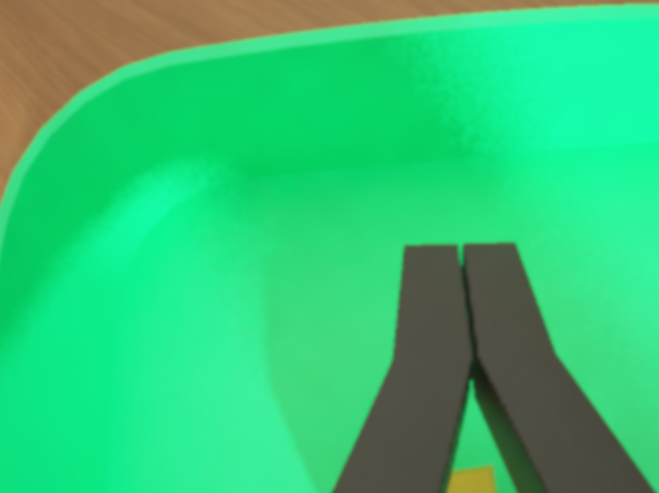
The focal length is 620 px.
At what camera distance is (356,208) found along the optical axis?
0.20 metres

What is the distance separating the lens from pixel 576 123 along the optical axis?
0.17 m

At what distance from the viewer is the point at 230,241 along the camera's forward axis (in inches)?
7.89

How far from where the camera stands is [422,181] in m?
0.20

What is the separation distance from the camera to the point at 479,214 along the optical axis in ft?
0.61

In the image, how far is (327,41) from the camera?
0.14m

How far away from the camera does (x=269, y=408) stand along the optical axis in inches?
6.95

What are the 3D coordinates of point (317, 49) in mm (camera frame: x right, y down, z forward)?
(-3, -49, 148)

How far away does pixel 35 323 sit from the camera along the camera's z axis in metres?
0.15

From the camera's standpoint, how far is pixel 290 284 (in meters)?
0.19
